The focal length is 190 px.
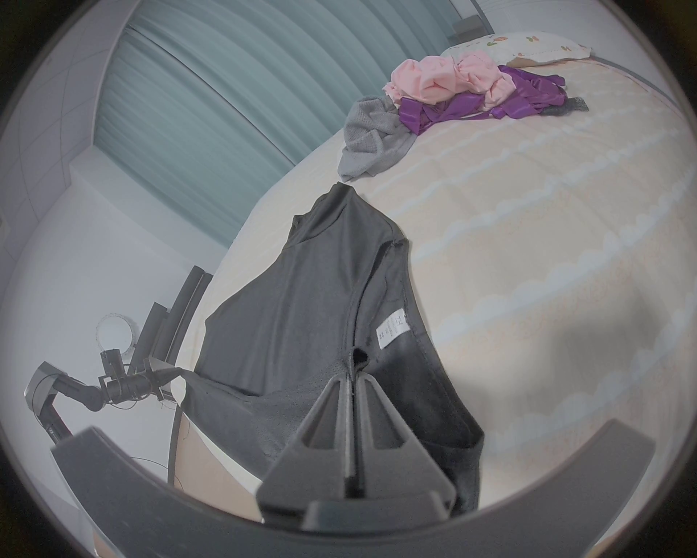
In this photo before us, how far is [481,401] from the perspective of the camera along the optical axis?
0.084 meters

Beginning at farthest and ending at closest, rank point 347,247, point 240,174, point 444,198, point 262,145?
1. point 240,174
2. point 262,145
3. point 347,247
4. point 444,198

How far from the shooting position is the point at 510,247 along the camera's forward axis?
11.4cm

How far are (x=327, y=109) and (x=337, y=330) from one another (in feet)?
5.094

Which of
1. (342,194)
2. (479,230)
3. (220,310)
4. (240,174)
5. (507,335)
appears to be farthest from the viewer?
(240,174)

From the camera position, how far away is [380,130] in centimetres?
28.4

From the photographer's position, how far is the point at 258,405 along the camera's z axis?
18.5 centimetres

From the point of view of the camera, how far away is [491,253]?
0.123 meters

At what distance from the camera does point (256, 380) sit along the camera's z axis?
217 millimetres

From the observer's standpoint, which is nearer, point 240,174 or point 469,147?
point 469,147

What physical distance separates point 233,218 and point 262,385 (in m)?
2.384

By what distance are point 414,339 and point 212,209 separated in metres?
2.619

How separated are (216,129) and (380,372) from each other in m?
2.066

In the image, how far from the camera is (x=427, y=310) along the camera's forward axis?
137 millimetres

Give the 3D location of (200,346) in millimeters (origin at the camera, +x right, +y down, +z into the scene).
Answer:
(-454, 208, 470)

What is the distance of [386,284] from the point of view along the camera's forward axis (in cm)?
17.1

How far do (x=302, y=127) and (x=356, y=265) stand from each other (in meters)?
1.543

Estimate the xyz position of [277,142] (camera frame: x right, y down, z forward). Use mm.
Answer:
(-573, -1114, 1281)

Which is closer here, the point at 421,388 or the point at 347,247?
the point at 421,388

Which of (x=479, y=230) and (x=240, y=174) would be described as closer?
(x=479, y=230)

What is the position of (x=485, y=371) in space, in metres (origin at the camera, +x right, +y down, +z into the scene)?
(0.083, 0.056, 0.091)

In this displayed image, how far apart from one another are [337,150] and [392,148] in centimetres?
40.7

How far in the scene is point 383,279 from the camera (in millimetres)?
175
